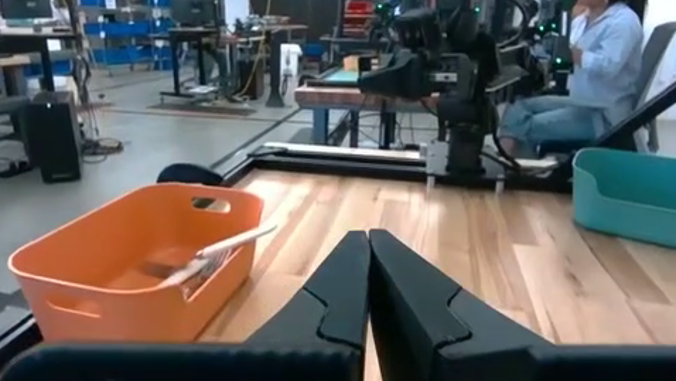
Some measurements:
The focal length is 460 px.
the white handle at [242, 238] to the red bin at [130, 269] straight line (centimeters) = 13.6
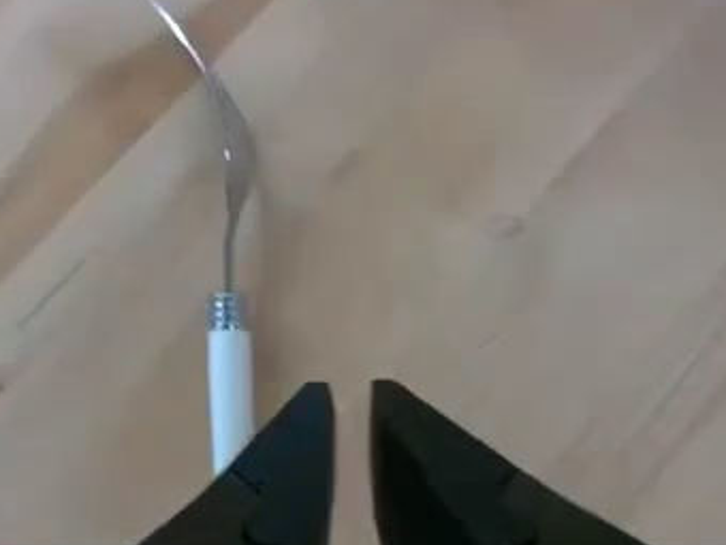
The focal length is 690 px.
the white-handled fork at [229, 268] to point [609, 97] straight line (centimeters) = 11.2
